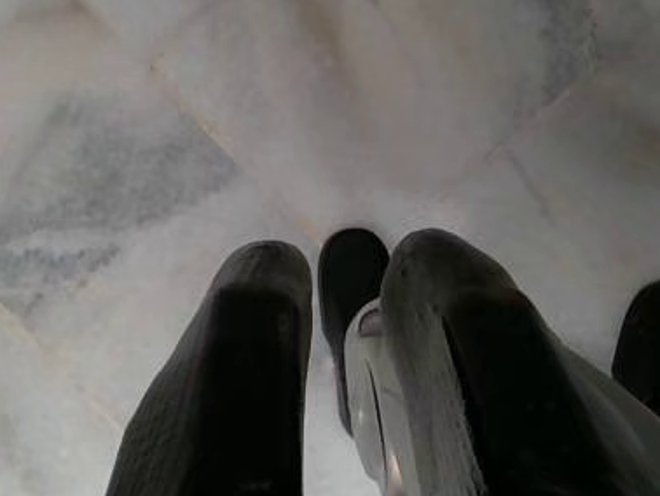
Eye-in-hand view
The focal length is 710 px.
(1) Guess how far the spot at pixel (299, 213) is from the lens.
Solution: 0.670 metres
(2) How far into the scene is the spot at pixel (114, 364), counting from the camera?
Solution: 0.665 metres
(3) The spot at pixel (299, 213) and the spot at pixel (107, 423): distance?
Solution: 0.268 metres
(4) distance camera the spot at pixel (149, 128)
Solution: 0.660 metres
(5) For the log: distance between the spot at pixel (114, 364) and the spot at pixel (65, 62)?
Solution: 0.290 metres
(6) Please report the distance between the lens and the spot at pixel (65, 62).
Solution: 0.655 metres
